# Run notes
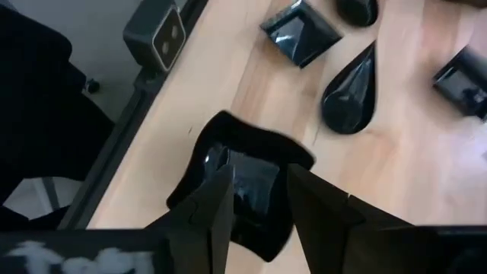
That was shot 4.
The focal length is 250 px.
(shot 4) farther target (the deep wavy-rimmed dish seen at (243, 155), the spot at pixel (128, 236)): the deep wavy-rimmed dish seen at (243, 155)
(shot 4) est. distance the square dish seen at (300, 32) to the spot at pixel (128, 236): 257 mm
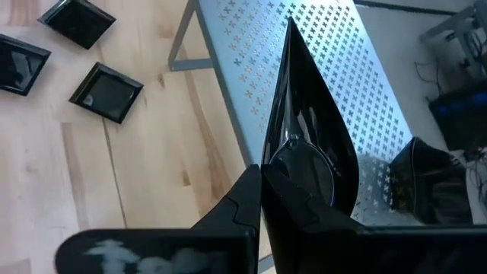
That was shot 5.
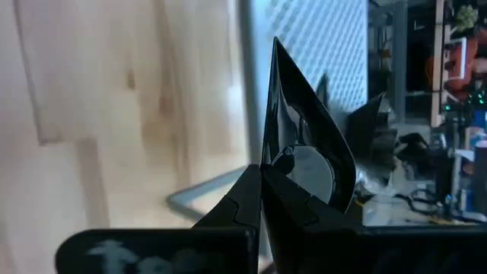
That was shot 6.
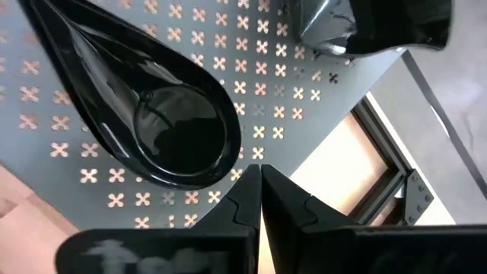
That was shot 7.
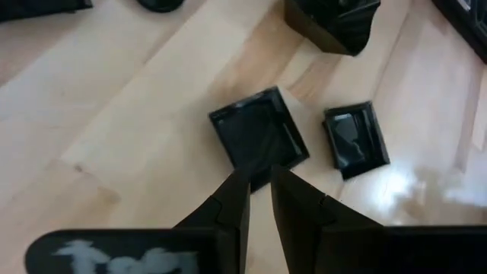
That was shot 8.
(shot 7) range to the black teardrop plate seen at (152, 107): 112 mm
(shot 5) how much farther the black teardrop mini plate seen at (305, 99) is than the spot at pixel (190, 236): 80 mm
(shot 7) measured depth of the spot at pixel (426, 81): 1558 mm
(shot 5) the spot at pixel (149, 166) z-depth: 316 mm
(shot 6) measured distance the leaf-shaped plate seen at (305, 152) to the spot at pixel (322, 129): 15 mm
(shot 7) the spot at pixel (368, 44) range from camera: 123 mm
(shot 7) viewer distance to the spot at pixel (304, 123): 142 mm
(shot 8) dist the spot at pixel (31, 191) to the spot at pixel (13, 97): 54 mm
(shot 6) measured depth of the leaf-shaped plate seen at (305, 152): 121 mm
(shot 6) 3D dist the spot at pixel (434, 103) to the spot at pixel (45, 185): 2840 mm
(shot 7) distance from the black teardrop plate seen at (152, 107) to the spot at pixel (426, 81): 1915 mm
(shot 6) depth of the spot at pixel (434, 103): 2260 mm
